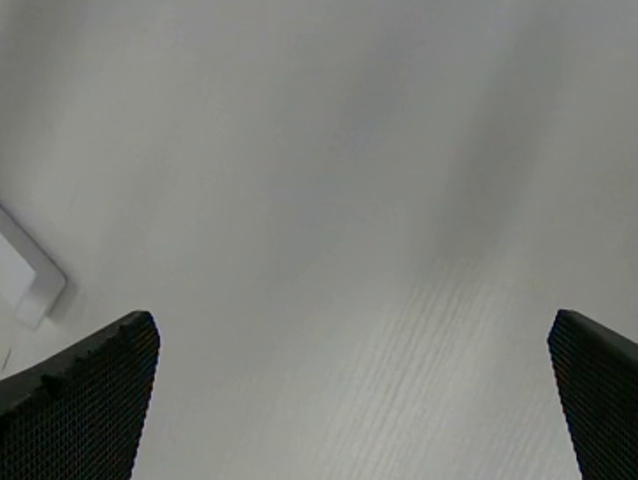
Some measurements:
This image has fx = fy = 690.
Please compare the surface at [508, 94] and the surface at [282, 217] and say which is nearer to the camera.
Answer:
surface at [508, 94]
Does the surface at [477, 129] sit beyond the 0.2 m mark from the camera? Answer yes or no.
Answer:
Yes
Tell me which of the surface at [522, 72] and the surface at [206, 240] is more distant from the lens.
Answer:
surface at [206, 240]
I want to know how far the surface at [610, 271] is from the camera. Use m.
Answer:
0.281
